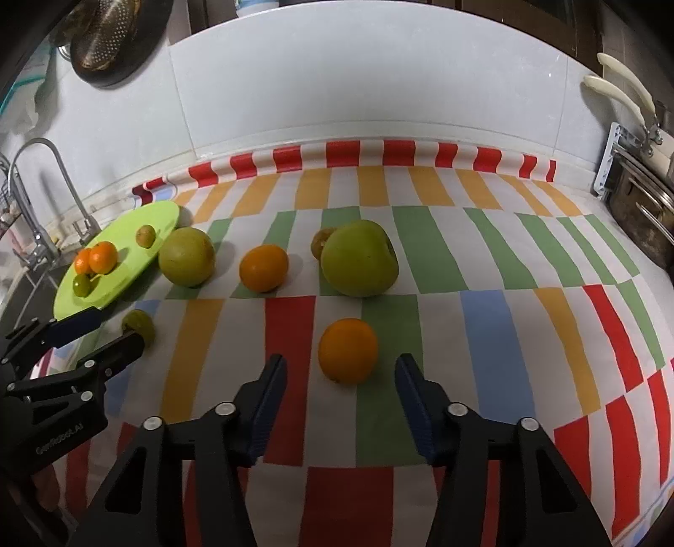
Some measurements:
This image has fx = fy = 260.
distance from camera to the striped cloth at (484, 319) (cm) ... 16
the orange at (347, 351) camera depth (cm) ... 12
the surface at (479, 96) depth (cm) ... 25
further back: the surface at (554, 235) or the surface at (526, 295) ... surface at (554, 235)
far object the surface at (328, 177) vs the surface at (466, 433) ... surface at (328, 177)
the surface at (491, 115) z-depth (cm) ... 26
